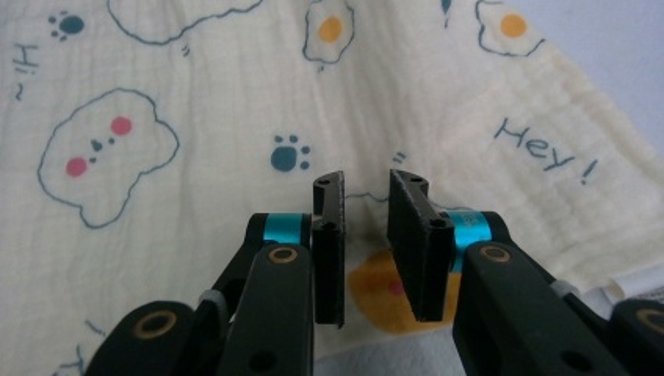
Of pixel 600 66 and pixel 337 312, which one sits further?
pixel 600 66

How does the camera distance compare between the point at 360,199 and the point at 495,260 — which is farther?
the point at 360,199

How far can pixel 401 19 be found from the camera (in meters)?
0.144

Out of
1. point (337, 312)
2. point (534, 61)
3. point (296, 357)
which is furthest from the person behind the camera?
point (534, 61)

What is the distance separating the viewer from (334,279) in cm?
7.4

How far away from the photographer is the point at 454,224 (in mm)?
76

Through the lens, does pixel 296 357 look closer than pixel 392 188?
Yes

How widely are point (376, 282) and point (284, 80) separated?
95mm

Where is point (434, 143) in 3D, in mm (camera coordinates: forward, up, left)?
(126, 16, -38)

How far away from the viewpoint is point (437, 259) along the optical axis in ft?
0.235

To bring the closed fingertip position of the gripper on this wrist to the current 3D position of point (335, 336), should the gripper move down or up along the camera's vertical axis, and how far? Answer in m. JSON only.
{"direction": "down", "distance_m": 0.034}

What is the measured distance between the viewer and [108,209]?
13.4 cm

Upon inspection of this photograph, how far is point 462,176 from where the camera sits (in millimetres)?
117

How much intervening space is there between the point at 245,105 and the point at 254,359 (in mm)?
118

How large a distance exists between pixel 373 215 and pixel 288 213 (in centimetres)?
3.3

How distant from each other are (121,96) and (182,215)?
0.215 feet

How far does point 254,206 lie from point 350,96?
0.061 metres

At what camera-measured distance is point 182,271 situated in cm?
11.9

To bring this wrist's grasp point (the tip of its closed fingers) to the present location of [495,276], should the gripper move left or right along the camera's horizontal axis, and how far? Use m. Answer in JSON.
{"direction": "right", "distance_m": 0.020}

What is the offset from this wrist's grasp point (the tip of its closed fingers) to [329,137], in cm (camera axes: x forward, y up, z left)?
(0.3, 2.4, 0.9)

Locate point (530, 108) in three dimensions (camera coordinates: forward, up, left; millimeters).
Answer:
(129, 30, -76)

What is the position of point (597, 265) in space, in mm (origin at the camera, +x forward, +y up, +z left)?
(94, -22, -74)

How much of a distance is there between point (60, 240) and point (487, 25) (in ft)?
0.621

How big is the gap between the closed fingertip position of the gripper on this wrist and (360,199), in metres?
0.006

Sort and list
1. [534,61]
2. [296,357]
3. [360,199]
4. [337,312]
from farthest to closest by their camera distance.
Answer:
[534,61] → [360,199] → [337,312] → [296,357]

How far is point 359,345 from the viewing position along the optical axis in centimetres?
9.1

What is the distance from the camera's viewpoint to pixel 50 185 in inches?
5.37
